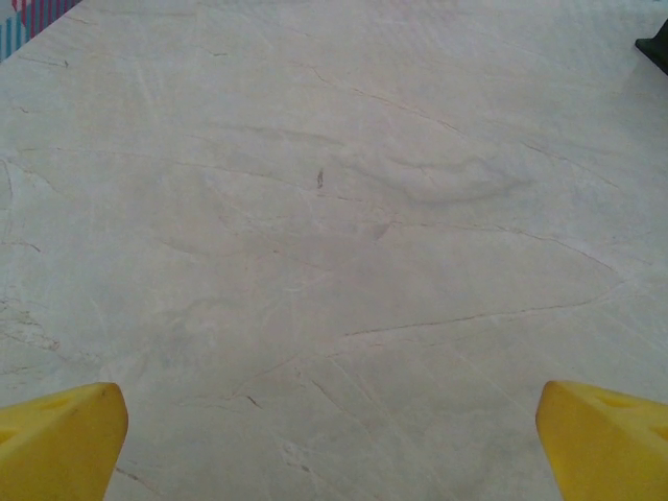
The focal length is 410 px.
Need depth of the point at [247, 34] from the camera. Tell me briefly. Around 11.3 inches.
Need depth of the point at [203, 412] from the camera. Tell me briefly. Around 5.3 inches.
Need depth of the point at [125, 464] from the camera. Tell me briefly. Around 4.9 inches.
